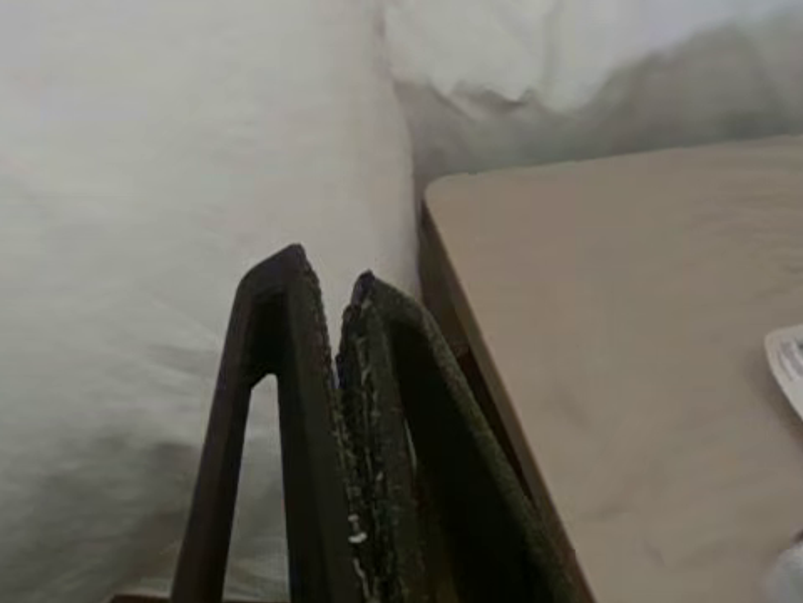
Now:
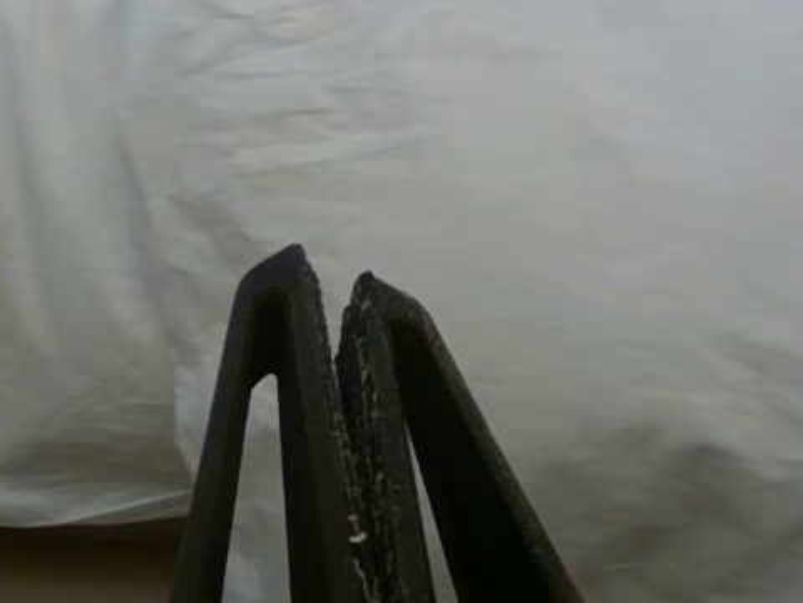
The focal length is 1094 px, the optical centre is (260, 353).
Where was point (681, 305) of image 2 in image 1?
[118, 327]
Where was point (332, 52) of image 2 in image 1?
out of view
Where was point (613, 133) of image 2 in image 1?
[38, 186]
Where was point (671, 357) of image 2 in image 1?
[119, 372]
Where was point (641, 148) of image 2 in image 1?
[64, 196]
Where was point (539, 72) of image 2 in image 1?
out of view
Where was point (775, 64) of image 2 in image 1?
[165, 109]
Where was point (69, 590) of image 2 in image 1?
out of view
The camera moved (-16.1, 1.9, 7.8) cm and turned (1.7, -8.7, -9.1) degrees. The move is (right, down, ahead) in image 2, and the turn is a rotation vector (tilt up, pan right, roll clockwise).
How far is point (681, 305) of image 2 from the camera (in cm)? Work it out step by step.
Same point in image 1: (118, 327)
Lens distortion: small
Without the rotation = (118, 327) rotated by (-1.7, 8.7, 9.1) degrees = (288, 351)
Shift in x = 288 - 681 = -393 px
Pixels from centre = 288 - 260 = 28 px
Depth = (focal length · move right - pixels from centre · move ahead) / shift = (1094 · (-16.1) - 28 · 7.8) / (-393) = (-17613.4 - 218.4) / (-393) = -17831.8 / (-393) = 45.4 cm
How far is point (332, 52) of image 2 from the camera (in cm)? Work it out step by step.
Same point in image 1: out of view, so can't triangulate
Depth ≈ 48.7 cm
